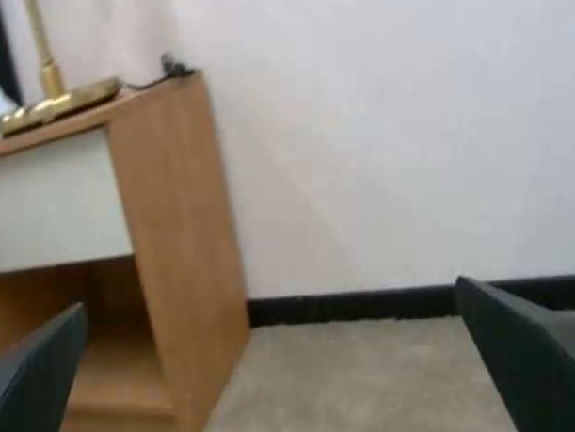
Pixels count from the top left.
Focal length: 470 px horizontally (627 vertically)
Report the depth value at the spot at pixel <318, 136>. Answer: 34.8 inches.
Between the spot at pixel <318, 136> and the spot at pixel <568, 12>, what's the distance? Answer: 15.6 inches.
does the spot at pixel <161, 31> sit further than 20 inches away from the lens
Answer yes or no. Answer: Yes.
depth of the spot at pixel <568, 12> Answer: 28.9 inches.
